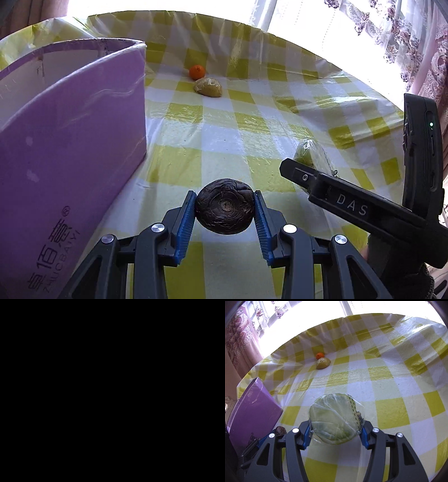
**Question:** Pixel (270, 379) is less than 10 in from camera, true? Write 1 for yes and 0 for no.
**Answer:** 0

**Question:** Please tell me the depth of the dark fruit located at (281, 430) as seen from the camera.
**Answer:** Approximately 4.3 in

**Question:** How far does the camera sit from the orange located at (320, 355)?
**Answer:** Approximately 13.8 in

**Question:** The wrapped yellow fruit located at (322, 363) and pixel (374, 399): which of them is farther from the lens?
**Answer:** The wrapped yellow fruit located at (322, 363)

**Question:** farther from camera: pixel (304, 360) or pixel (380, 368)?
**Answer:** Pixel (304, 360)

